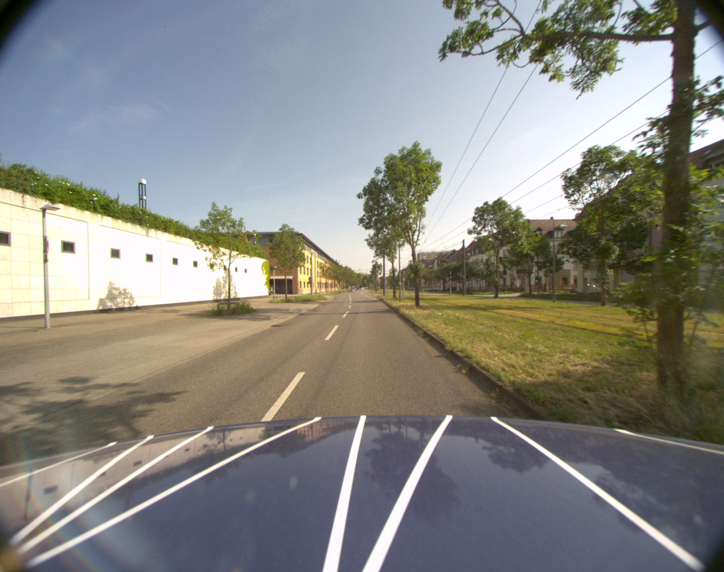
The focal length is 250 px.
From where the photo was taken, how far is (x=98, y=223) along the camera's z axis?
14.6 meters

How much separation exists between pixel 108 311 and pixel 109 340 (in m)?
9.51

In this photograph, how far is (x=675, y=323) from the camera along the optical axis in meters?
2.29

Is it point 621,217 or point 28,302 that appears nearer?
point 28,302

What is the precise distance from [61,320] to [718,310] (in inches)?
795

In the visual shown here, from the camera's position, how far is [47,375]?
5.14 m

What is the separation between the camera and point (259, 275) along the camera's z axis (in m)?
36.1

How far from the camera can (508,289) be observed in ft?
174

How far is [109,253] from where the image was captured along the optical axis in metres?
15.2

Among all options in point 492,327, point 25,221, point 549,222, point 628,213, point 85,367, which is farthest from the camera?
point 549,222

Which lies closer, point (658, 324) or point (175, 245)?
point (658, 324)

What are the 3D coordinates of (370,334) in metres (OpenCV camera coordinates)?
(0.30, 1.69, 8.94)

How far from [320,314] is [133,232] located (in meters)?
13.4

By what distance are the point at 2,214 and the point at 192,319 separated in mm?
8150

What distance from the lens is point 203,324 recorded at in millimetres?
11844

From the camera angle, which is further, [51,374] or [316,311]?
[316,311]

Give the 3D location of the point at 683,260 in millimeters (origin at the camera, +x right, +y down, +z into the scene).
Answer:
(3047, -245, 2393)

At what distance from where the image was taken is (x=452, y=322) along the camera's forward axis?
979 cm

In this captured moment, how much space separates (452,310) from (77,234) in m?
20.5

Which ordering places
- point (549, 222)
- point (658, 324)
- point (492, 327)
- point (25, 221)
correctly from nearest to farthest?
point (658, 324) < point (492, 327) < point (25, 221) < point (549, 222)

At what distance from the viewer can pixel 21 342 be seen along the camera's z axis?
7.86 metres

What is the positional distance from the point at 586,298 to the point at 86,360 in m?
39.2

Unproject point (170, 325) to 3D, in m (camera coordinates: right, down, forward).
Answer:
(-8.61, 1.77, 11.52)
